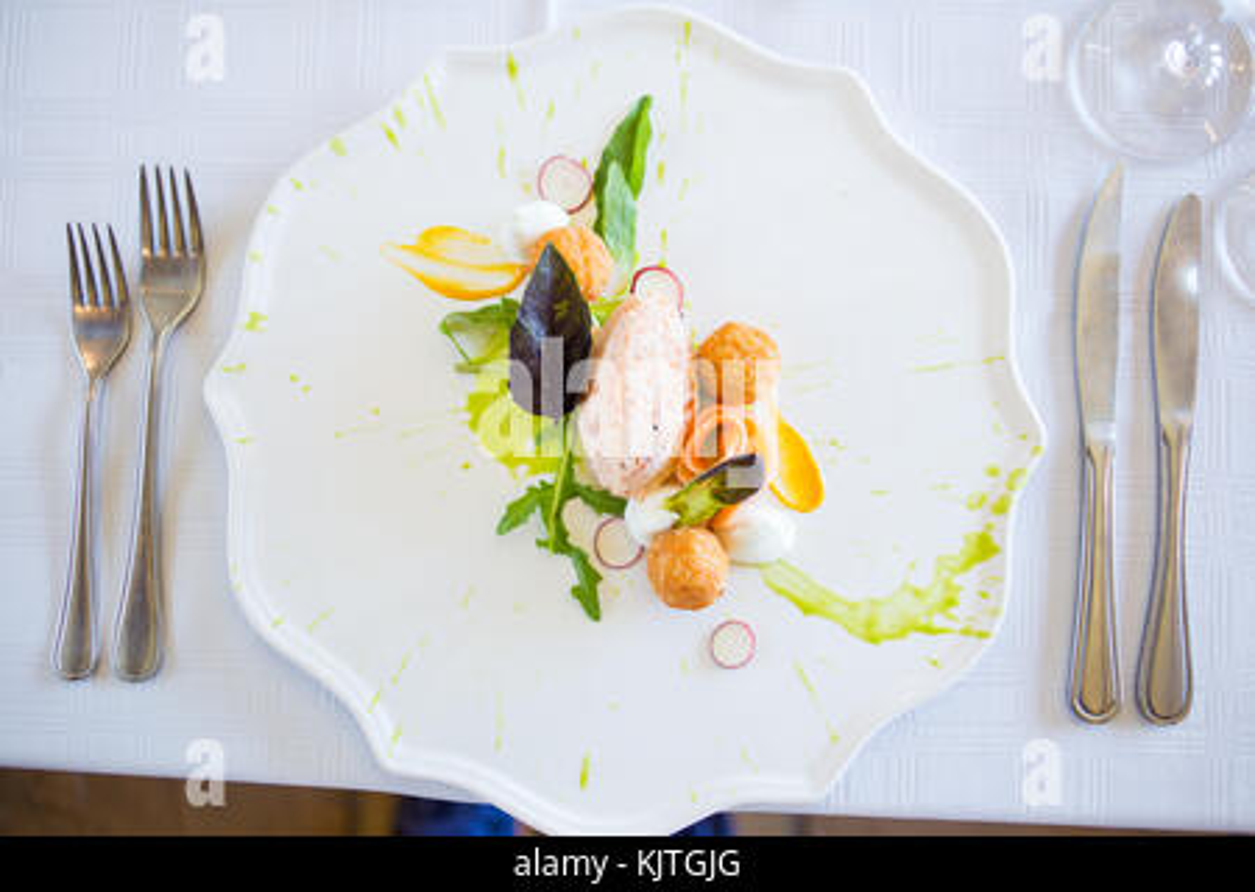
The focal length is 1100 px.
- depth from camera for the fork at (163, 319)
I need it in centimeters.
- Around 46.1 centimeters.
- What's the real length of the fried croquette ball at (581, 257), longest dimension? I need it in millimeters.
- 31 millimeters.
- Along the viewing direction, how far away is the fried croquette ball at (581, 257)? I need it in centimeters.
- Approximately 42.3 centimeters.
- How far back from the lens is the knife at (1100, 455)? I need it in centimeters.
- I'd say 44.1 centimeters.
